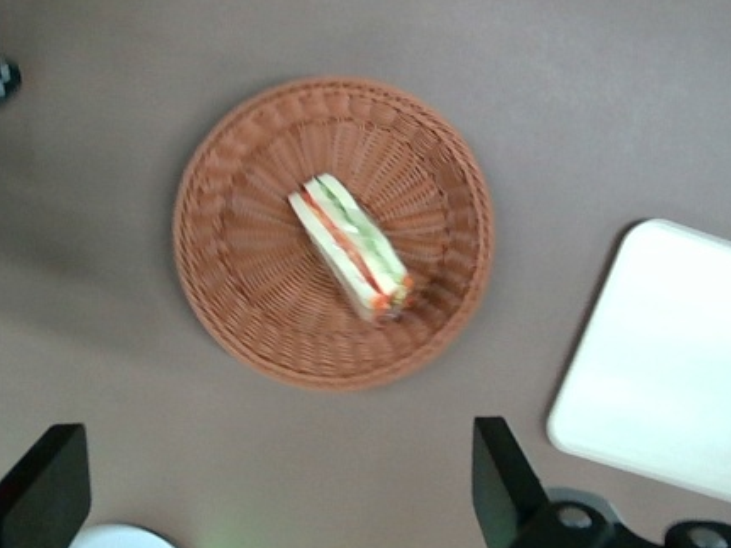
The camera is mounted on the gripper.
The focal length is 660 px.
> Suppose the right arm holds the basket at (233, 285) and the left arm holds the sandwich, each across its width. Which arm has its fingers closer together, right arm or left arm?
left arm
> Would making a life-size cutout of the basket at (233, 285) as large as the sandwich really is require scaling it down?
yes
